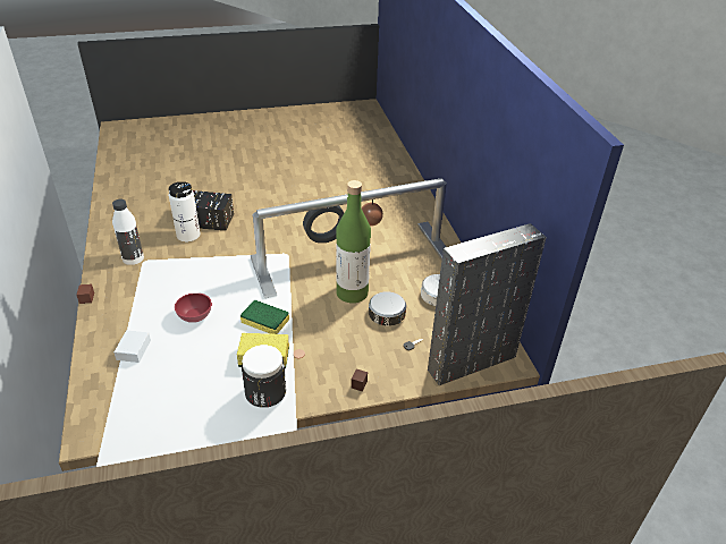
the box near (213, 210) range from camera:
1.70m
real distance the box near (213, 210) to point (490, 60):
0.78m
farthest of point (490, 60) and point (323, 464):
point (490, 60)
